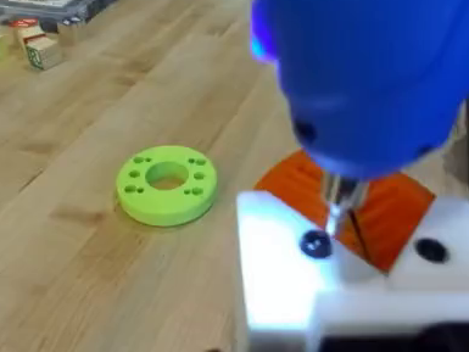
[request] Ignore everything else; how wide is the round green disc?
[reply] 8.6 cm.
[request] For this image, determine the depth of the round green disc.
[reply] 41.1 cm.
